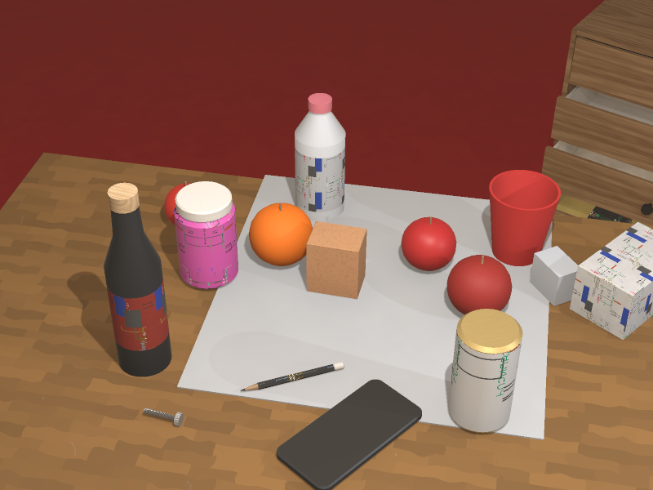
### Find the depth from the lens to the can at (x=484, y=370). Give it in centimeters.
~107 cm

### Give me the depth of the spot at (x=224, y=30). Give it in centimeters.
~388 cm

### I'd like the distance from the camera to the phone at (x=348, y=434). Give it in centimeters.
~111 cm

